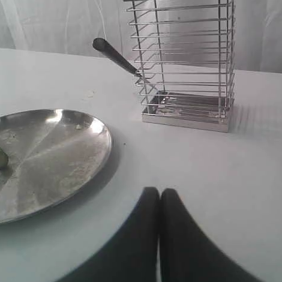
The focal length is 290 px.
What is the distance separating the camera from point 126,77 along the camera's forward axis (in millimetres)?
681

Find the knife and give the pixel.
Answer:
(115, 56)

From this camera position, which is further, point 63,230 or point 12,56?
point 12,56

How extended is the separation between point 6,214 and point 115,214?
0.430 feet

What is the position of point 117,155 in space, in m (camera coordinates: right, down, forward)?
(-0.034, 0.020, 0.431)

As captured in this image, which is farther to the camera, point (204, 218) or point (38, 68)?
point (38, 68)

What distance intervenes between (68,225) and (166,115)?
0.799 feet

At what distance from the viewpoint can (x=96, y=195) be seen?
36.1cm

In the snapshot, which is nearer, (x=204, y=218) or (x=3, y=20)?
(x=204, y=218)

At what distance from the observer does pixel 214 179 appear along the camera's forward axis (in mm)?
368

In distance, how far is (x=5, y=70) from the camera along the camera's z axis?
81.7 centimetres

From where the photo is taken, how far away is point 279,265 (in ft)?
0.88

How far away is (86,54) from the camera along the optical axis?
3.132 ft

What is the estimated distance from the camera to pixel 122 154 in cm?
42.9

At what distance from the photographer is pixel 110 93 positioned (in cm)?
61.5

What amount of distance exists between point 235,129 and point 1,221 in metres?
0.33

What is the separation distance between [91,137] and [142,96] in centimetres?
16.1

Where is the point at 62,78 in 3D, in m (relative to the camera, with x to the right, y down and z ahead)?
(-0.190, -0.150, 0.724)
